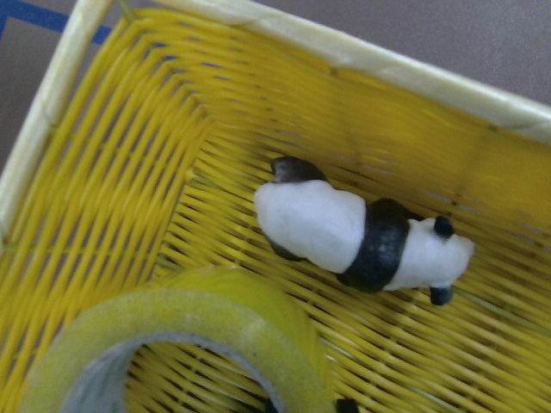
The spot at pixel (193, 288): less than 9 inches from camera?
Yes.
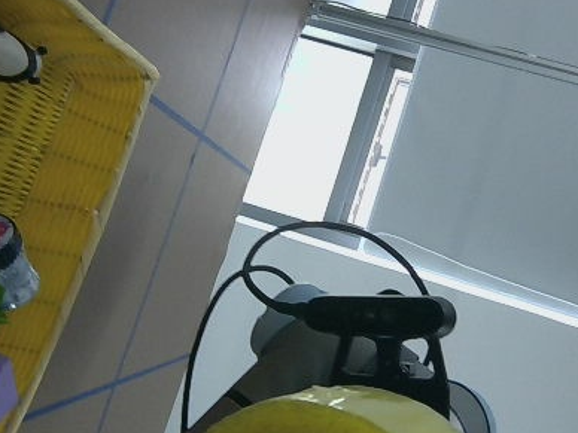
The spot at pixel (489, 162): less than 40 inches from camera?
No.
